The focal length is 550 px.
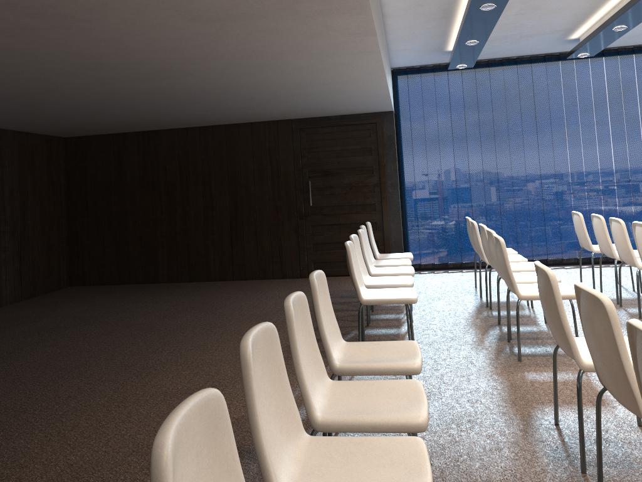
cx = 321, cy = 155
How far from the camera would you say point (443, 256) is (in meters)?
8.33

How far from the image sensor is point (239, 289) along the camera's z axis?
7755 mm

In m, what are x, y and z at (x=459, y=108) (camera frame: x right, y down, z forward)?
(2.11, -0.73, 8.40)

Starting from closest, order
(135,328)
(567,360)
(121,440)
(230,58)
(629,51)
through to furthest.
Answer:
(121,440)
(567,360)
(230,58)
(135,328)
(629,51)

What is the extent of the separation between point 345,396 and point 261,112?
18.5 feet

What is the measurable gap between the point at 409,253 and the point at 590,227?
9.96ft

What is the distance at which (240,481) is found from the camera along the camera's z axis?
130 cm

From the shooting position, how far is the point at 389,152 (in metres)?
8.32

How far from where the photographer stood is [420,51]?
7577 millimetres

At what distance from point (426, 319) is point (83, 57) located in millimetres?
3904

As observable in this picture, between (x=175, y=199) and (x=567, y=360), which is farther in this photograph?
(x=175, y=199)

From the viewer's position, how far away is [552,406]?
319 cm

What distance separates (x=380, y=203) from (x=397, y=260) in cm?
202

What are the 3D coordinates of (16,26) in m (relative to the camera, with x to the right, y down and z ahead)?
(-1.90, -0.81, 3.43)

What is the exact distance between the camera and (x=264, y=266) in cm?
851

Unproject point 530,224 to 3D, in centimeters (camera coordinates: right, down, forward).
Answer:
(311, 102, 817)

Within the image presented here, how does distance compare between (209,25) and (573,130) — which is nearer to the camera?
(209,25)

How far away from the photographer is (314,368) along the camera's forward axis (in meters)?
2.40

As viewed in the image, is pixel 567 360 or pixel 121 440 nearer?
pixel 121 440

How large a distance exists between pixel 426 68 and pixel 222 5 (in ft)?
18.7

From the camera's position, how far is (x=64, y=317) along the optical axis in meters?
6.57

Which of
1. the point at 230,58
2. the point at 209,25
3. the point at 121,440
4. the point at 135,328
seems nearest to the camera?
the point at 121,440

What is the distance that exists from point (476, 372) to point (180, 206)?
6.00 metres
